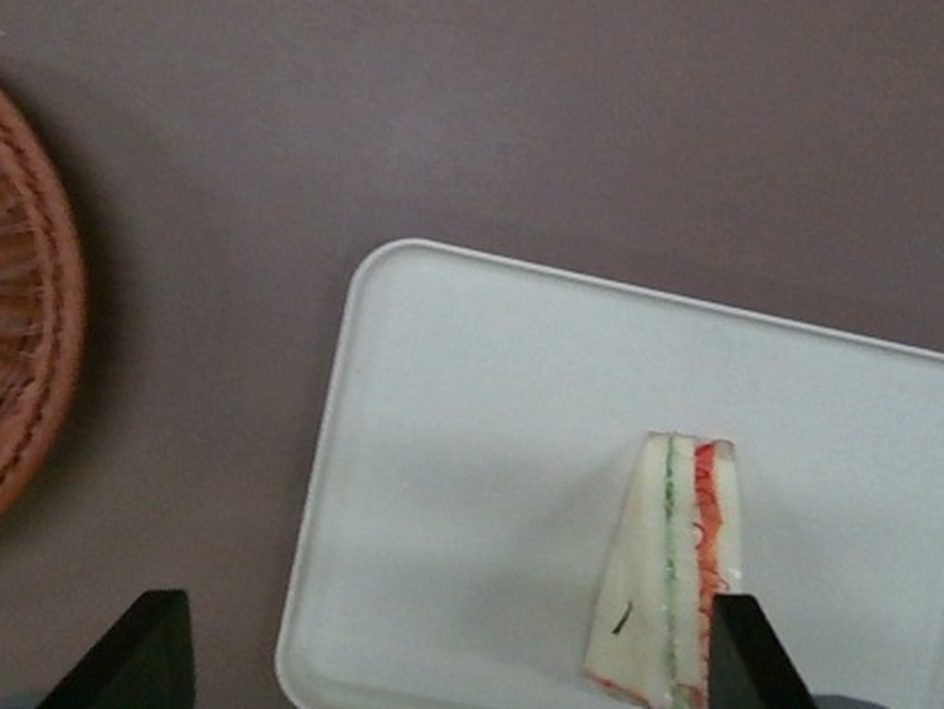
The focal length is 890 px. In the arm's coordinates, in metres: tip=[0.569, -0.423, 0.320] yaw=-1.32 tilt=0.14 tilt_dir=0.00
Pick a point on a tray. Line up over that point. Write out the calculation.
Tray: pixel (473, 447)
Where the gripper would land: (478, 401)
Error right in the image ~ -0.002 m
Error up in the image ~ -0.025 m
Image right, in the arm's axes = (cos(yaw), sin(yaw)) = (cos(-1.32), sin(-1.32)) = (0.248, -0.969)
Image up, in the arm's axes = (-sin(yaw), cos(yaw)) = (0.969, 0.248)
Move = error right * image right + error up * image up = -0.002 * (0.248, -0.969) + (-0.025) * (0.969, 0.248) = (-0.025, -0.004) m
New position = tip + move = (0.569, -0.423) + (-0.025, -0.004) = (0.544, -0.427) m
Distance to move = sqrt((-0.025)**2 + (-0.004)**2) = 0.025 m
Lined up before the move (within 0.02 m)? 0.025 >= 0.02, so no
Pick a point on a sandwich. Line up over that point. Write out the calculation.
Sandwich: pixel (666, 566)
Where the gripper would land: (478, 401)
Error right in the image ~ 0.096 m
Error up in the image ~ -0.082 m
Image right, in the arm's axes = (cos(yaw), sin(yaw)) = (cos(-1.32), sin(-1.32)) = (0.248, -0.969)
Image up, in the arm's axes = (-sin(yaw), cos(yaw)) = (0.969, 0.248)
Move = error right * image right + error up * image up = 0.096 * (0.248, -0.969) + (-0.082) * (0.969, 0.248) = (-0.056, -0.113) m
New position = tip + move = (0.569, -0.423) + (-0.056, -0.113) = (0.513, -0.536) m
Distance to move = sqrt((-0.056)**2 + (-0.113)**2) = 0.126 m
Lined up before the move (within 0.02 m)? 0.126 >= 0.02, so no
